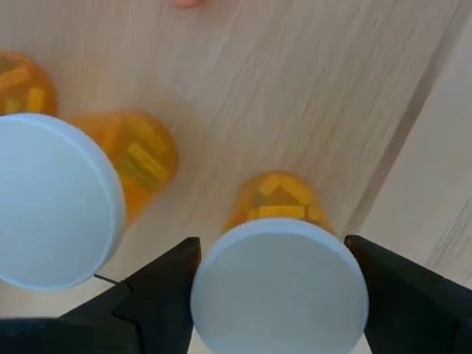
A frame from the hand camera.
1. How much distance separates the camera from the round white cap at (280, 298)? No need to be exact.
about 8 centimeters
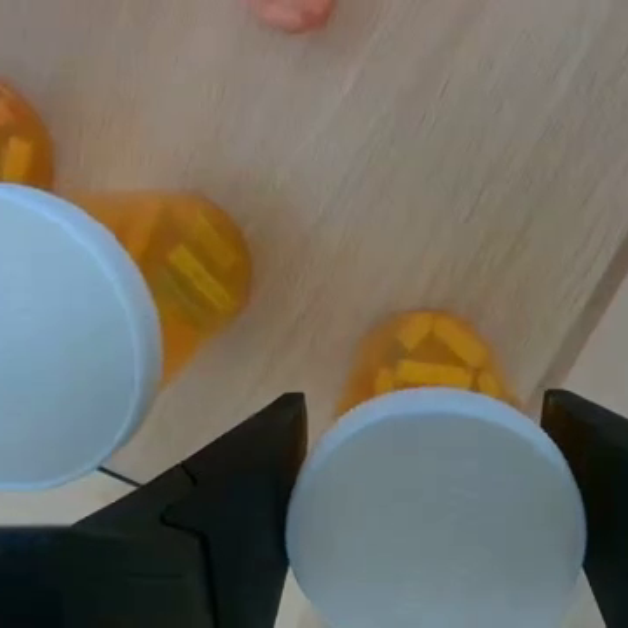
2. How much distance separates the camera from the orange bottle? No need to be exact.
about 8 centimeters
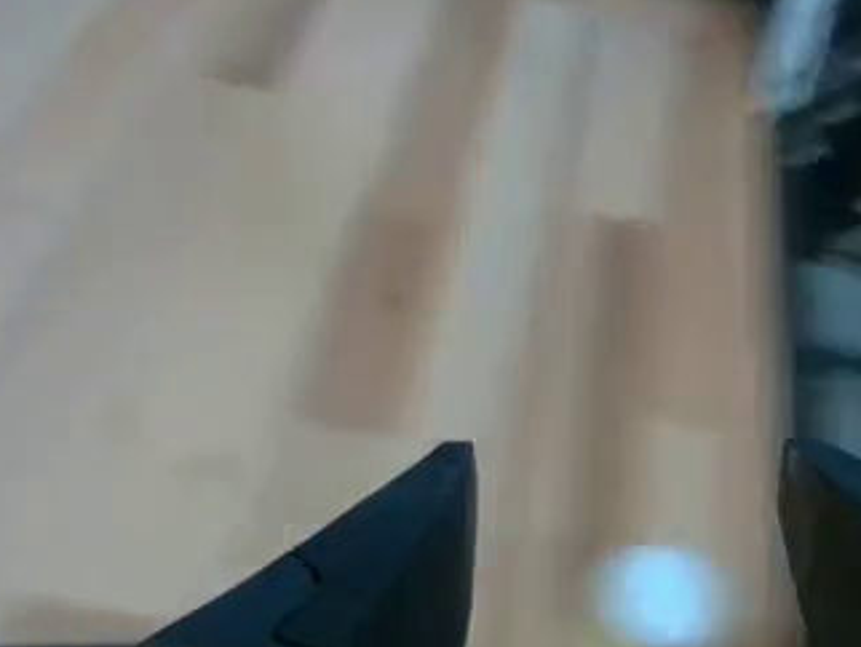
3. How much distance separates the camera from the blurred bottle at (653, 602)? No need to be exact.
about 22 centimeters
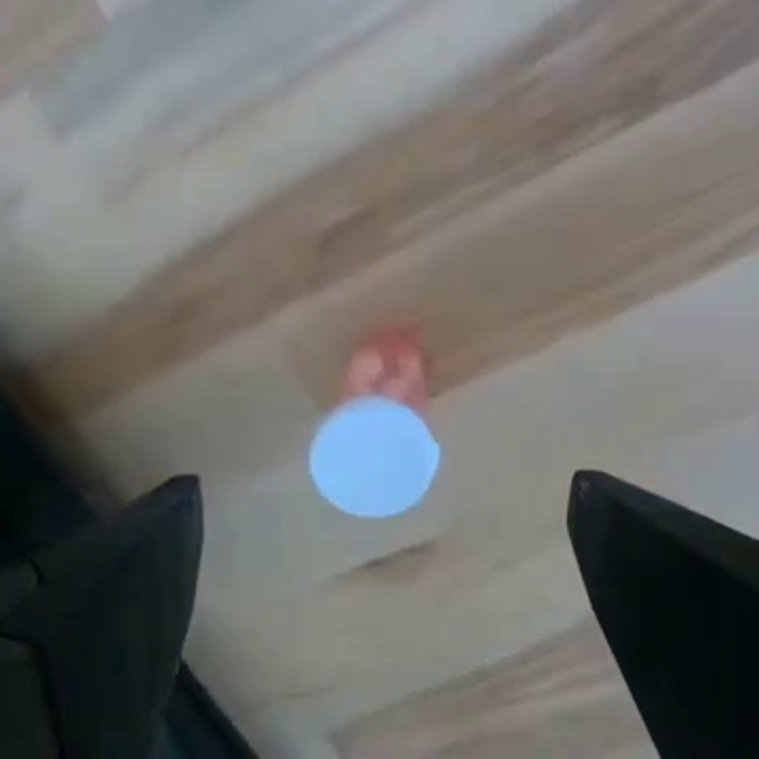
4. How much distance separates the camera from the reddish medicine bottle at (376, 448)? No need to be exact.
about 14 centimeters
